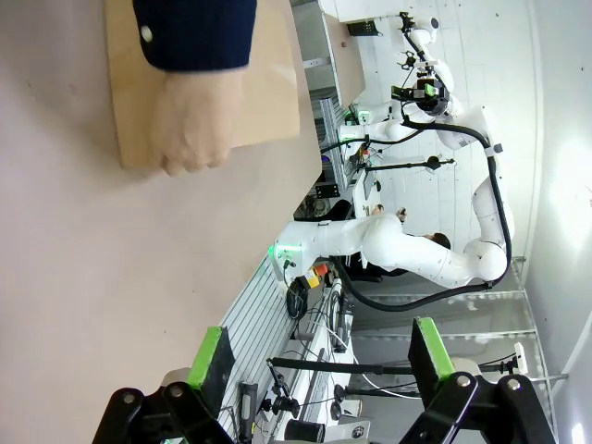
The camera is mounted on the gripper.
### am i right that the surface at x=520, y=129 is further from camera than the surface at x=45, y=392
Answer yes or no.
yes

### Need depth of the surface at x=520, y=227 from the camera.
3.07 m

### Could you estimate how far the surface at x=535, y=359 is from the camera?
2.58 m

### Estimate how far from the lens the surface at x=302, y=249 is.
1.03 m

### Pick the nearer of the surface at x=149, y=179 and the surface at x=456, y=308.
the surface at x=149, y=179

### Determine the distance from the surface at x=149, y=179 to the surface at x=456, y=308.
3.66 m

### What is the Euclidean distance between the surface at x=520, y=227 and the surface at x=45, y=392?
3.89 m

